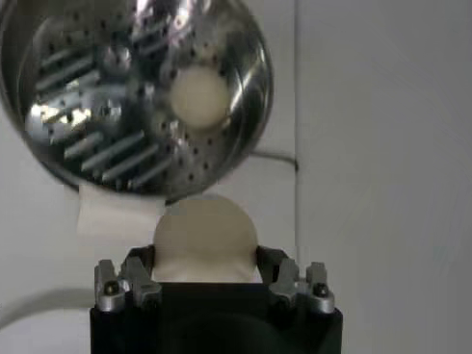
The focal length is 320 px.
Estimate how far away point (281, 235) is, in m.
0.563
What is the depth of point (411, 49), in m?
0.757
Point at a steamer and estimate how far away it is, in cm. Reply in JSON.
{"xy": [130, 88], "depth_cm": 39.8}
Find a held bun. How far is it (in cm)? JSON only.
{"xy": [204, 238], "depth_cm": 22.1}
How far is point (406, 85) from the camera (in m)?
0.727
